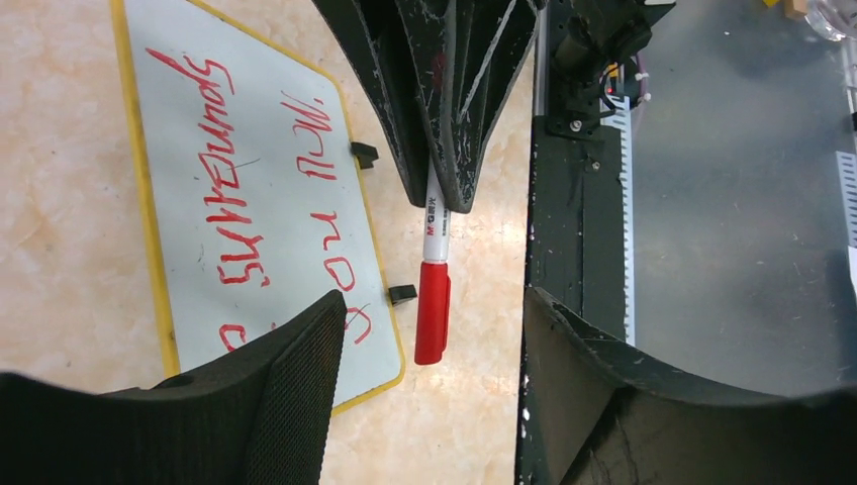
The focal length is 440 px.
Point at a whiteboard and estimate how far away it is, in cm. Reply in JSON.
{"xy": [254, 202], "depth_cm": 29.5}
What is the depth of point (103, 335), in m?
0.364
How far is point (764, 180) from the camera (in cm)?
58.4
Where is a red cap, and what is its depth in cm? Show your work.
Position in the image: (433, 305)
Endpoints: (429, 364), (436, 264)
Span in pixels = √((436 − 429)² + (364 − 264)²) = 100 px
Real span ≈ 4.0 cm
Depth = focal length × real span ÷ span in pixels = 440 × 4.0 ÷ 100 = 17.6 cm
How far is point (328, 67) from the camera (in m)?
0.471
